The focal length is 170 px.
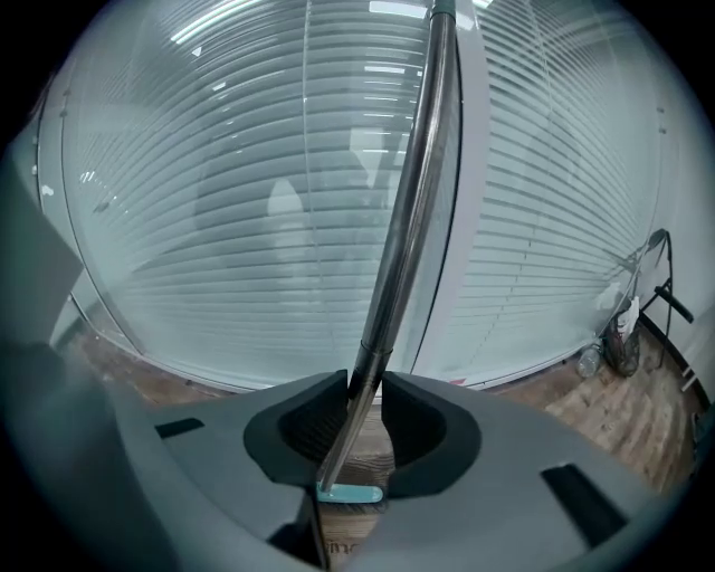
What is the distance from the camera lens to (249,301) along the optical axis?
0.235 m

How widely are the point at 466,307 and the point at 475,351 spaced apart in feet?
0.416

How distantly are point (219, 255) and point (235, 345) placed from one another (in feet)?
0.636

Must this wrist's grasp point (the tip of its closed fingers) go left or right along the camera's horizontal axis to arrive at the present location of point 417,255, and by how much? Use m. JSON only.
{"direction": "right", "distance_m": 0.035}

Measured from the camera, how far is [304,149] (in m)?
0.136

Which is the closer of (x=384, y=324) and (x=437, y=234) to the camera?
(x=384, y=324)

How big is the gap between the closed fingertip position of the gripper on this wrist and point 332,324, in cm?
15.2

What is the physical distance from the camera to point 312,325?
0.842 feet

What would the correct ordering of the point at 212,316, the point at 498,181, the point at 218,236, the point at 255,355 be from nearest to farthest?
the point at 498,181, the point at 218,236, the point at 212,316, the point at 255,355

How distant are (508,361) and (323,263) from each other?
0.467 m

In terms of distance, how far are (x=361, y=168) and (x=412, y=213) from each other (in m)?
0.117

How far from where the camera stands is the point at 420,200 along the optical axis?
0.068 metres

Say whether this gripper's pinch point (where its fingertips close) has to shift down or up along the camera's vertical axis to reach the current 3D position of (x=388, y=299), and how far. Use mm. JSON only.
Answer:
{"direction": "up", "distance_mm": 47}

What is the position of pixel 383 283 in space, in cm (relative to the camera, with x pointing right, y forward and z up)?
(1.2, 8.3, 0.2)

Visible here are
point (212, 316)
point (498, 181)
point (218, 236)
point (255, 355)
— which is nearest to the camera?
point (498, 181)

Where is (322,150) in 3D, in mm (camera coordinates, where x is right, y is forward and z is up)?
(-36, 138, 135)

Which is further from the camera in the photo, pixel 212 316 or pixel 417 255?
pixel 212 316

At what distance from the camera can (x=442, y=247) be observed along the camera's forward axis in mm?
185

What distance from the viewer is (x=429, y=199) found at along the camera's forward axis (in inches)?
2.70

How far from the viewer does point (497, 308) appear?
228mm

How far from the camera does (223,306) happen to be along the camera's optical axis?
240mm

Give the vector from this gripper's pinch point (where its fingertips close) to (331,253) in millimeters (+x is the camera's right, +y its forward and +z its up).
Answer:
(-26, 92, 94)

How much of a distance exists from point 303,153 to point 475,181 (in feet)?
0.596

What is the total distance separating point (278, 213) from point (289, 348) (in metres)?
0.225

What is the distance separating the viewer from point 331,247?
19.5cm

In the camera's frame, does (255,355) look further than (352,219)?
Yes

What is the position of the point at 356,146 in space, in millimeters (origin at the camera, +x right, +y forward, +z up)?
(-2, 136, 137)
